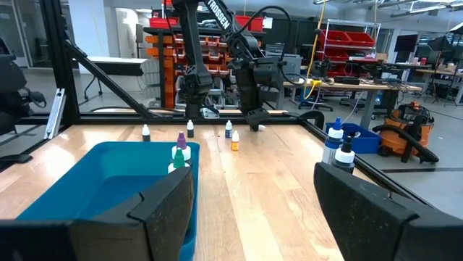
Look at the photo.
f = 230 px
Prompt: If you swept your gaze across the photo from one side edge to the other, which edge, right or left, should you start from to reach the blue tray at (121, 167) as early as possible? Return JSON.
Response: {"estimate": "left"}

Prompt: Gust hitting the blue tray at (121, 167) on its centre-facing side: would it move left or right in the photo? Return JSON.
Response: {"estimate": "left"}

